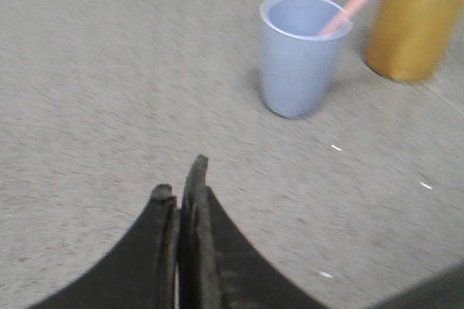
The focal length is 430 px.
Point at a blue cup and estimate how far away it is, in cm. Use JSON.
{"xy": [298, 57], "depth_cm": 38.5}
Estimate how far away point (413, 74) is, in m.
0.484
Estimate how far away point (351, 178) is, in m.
0.393
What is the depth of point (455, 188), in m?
0.384
